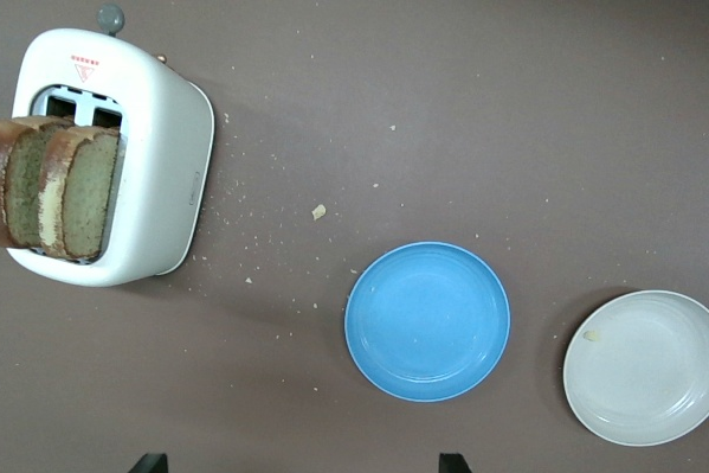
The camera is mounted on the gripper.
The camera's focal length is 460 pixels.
**Question:** If someone crossed the toaster over to the gripper's opposite side, would it move left or right as seen by the camera?
**Answer:** right

**Question:** Suppose the picture is rotated 360 degrees. Which side of the gripper would the toaster then be on, left or right?
**Answer:** left

